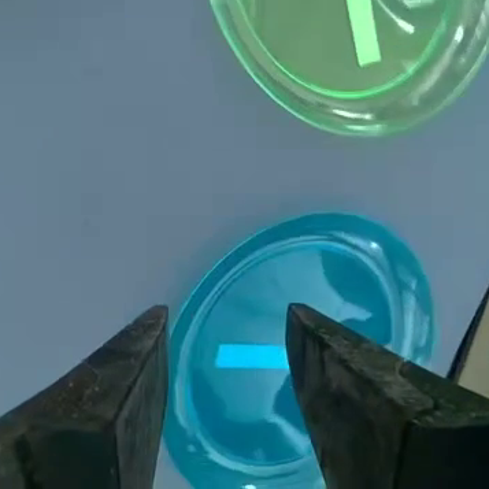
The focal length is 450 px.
The sideways correction needed to align the end effector with the cyan plate located at <307, 277> is 4 centimetres right.
The fingertips would draw even with the cyan plate located at <307, 277> after a forward move of 10 centimetres.
